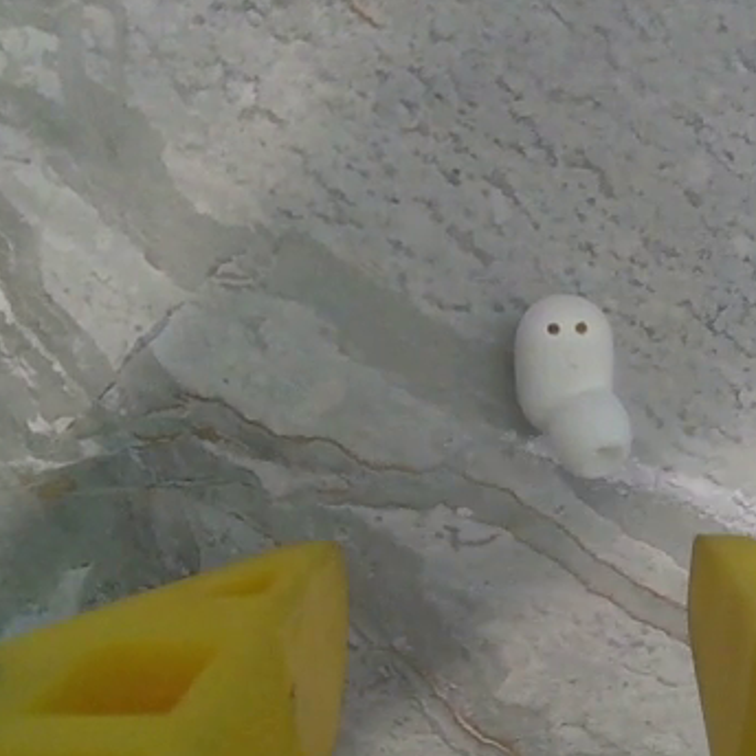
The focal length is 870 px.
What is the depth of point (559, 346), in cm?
12.9
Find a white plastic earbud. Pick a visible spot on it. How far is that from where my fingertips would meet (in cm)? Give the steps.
Where the fingertips would meet: at (513, 585), depth ≈ 9.3 cm
White plastic earbud: at (565, 392), depth ≈ 13.0 cm
Ahead = object depth − fingertip depth = 13.0 − 9.3 = 3.7 cm
Right of the fingertips ≈ 0.8 cm
Down from the fingertips ≈ -1.5 cm
Total distance = √(ahead² + right² + down²) = √(3.7² + 0.8² + (-1.5)²) = 4.1 cm
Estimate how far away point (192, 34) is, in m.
0.131
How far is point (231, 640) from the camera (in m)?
0.069
